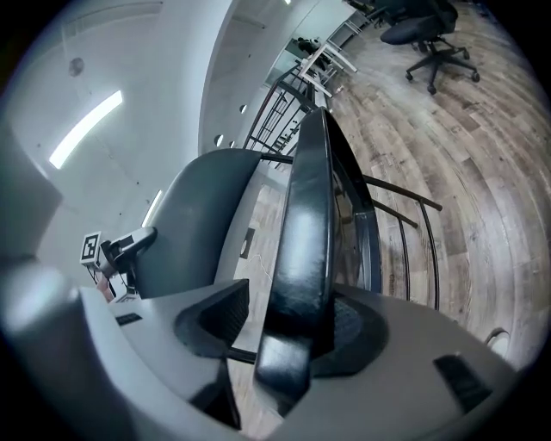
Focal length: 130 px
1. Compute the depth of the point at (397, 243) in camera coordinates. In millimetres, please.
520 millimetres
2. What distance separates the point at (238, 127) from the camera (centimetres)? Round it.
706 centimetres
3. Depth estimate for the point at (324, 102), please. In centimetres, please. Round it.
187 centimetres
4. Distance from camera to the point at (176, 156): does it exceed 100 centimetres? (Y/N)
Y
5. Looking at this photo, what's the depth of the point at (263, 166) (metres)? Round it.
0.42 metres
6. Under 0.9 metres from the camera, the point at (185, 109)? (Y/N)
N
